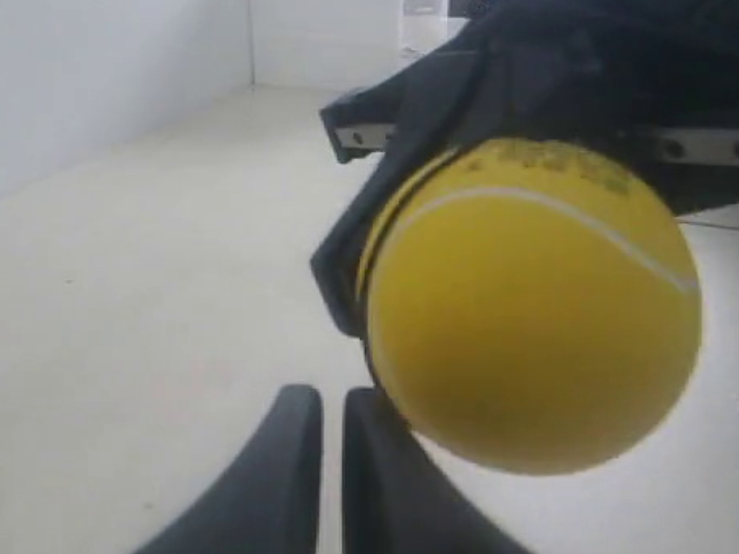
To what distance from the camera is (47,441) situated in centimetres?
43.9

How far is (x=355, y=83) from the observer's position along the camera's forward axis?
122.3 cm

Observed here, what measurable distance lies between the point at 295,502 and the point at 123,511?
0.342m

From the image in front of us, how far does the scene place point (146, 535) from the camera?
0.377m

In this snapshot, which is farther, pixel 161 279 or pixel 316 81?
pixel 316 81

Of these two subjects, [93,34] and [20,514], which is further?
[93,34]

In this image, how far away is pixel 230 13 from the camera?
1151mm

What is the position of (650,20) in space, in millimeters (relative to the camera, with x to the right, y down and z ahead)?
(69, -63, 198)

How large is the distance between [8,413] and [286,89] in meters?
0.847

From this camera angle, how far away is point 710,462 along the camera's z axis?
0.438 metres

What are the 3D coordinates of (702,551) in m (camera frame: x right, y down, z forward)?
(0.153, 0.126, 0.379)

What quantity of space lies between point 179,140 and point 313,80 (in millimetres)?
337

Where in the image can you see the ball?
(533, 313)

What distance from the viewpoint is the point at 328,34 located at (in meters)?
1.203

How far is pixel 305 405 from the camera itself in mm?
107

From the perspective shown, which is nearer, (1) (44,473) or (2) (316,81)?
(1) (44,473)

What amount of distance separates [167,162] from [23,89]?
17.2 centimetres

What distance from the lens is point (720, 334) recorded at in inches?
22.19
